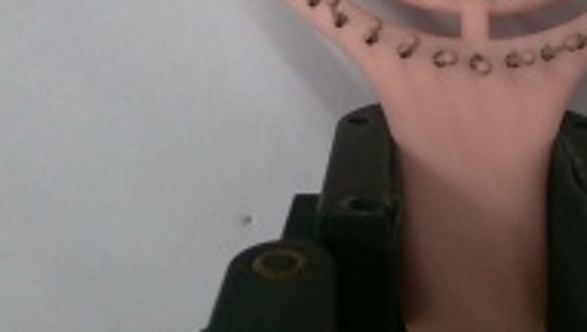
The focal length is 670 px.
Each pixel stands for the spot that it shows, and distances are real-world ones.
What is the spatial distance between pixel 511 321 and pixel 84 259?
80mm

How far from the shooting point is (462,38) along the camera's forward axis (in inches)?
2.93

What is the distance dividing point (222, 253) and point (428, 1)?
6.4cm

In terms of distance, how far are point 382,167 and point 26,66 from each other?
3.08 inches

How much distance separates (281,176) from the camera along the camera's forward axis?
118 millimetres

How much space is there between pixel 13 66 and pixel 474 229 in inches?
3.54

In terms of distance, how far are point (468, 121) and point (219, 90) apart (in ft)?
0.181

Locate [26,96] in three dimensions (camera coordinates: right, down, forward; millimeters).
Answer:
(-47, -13, 127)

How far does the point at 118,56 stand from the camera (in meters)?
0.122

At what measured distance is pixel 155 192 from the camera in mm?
124

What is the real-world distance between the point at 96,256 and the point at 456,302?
72 millimetres

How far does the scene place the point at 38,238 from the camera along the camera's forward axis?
129 mm

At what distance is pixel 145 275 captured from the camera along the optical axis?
12.6 centimetres

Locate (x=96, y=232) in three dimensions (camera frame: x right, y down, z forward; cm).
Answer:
(-3.4, 1.1, 12.7)

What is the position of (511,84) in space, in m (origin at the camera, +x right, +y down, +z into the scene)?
(0.025, -0.009, 0.074)

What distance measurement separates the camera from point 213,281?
123 millimetres

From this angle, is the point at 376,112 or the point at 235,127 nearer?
the point at 376,112

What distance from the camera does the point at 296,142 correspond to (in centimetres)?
11.7

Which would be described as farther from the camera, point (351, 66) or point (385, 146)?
point (351, 66)

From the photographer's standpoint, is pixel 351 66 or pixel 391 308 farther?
pixel 351 66

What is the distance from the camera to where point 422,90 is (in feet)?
0.251
